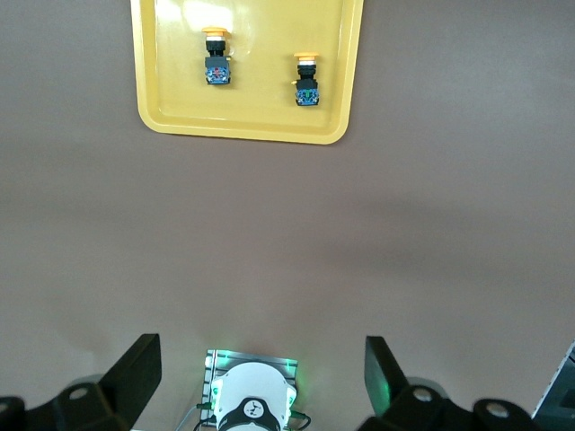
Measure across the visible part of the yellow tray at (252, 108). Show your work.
True size ~ 33.4 cm
Edges: (136, 71), (354, 71)
Size in pixels = 354 - 136 = 218 px
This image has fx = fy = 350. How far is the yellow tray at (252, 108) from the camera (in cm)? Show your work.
Distance = focal length * true size / size in pixels = 350 * 33.4 / 218 = 53.6 cm
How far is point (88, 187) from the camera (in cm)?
61.6
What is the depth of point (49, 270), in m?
0.671
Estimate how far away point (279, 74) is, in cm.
55.6
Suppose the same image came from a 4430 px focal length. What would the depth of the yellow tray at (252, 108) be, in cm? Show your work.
Distance = focal length * true size / size in pixels = 4430 * 33.4 / 218 = 678.7 cm
